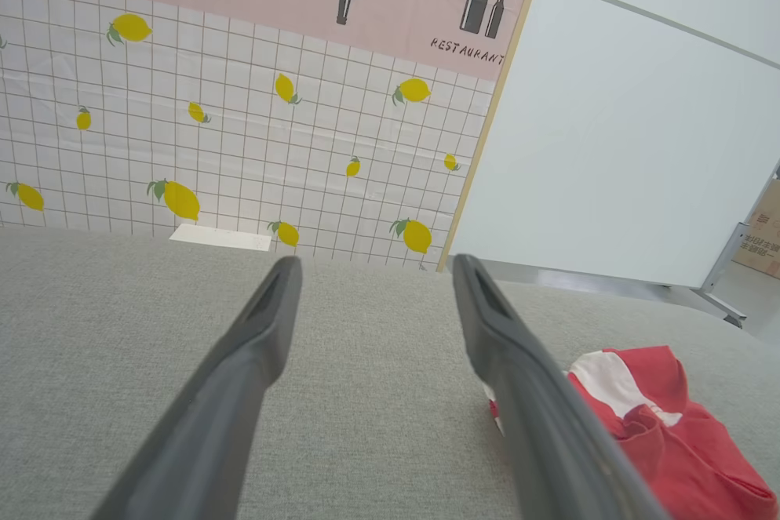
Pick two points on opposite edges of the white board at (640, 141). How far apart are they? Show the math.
Real span ~ 74.7 cm
Edges: (595, 273), (679, 31)
Apparent span = sqrt((679 - 595)**2 + (273 - 31)**2) = 256 px
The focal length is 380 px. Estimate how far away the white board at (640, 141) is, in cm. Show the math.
Depth = focal length * real span / apparent span = 380 * 74.7 / 256 = 110.9 cm
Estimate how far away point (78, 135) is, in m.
0.807
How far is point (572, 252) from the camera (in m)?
1.261
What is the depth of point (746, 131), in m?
1.140
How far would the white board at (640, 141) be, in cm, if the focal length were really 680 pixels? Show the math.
Depth = focal length * real span / apparent span = 680 * 74.7 / 256 = 198.4 cm
